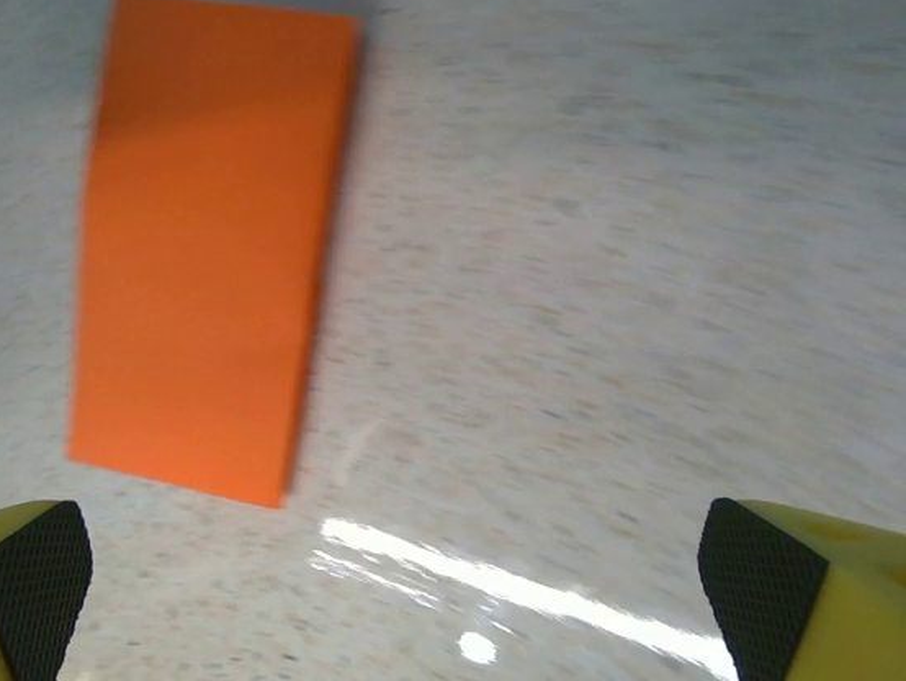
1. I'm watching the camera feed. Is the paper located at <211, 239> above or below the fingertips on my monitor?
In the 2D image, the paper located at <211, 239> is above the fingertips.
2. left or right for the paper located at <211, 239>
Left, no doubt.
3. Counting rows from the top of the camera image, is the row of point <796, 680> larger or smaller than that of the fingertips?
The row number is larger for point <796, 680>.
